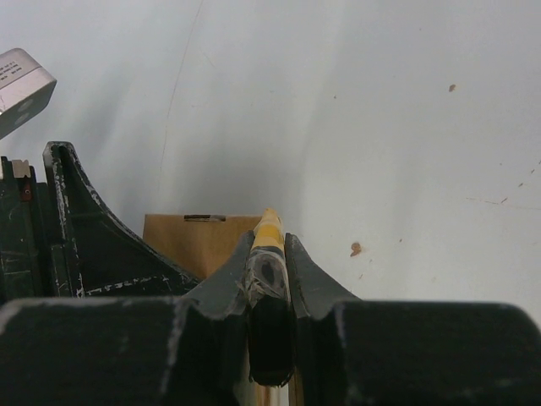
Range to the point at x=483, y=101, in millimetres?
288 millimetres.

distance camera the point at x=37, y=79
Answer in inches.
7.1 inches.

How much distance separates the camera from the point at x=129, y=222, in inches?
11.5 inches.

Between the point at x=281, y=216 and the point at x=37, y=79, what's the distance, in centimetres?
18.7 centimetres.

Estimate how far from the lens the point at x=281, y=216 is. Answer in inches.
11.0 inches.

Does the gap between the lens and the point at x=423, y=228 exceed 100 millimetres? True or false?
True.

